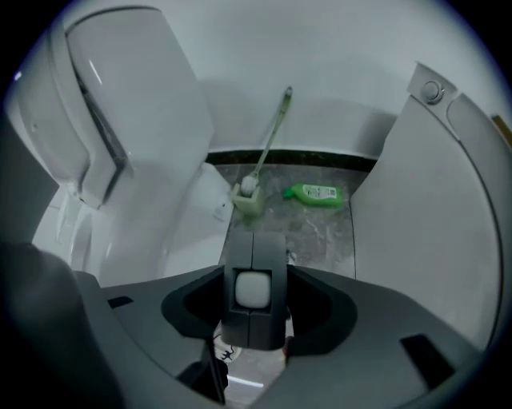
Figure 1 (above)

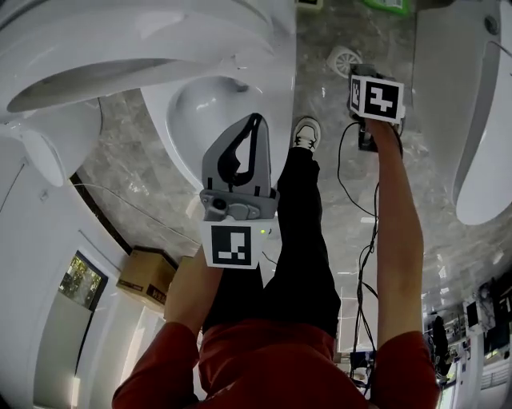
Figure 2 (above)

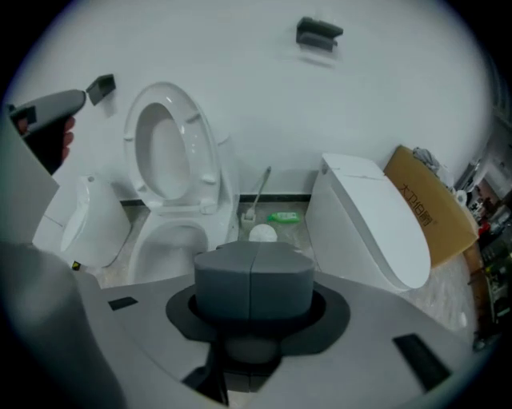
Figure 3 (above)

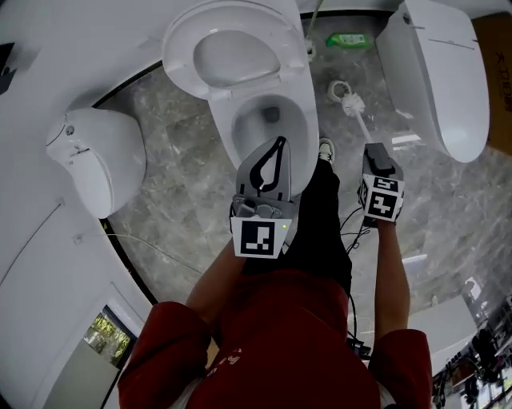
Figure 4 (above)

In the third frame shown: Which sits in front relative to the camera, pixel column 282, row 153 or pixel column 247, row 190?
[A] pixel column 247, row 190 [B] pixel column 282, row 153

B

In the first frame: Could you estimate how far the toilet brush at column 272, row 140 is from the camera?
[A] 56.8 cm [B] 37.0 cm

B

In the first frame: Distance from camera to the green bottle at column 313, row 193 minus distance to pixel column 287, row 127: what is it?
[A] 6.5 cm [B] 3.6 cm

A

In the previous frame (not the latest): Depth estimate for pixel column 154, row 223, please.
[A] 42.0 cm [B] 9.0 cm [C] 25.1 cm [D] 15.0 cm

A

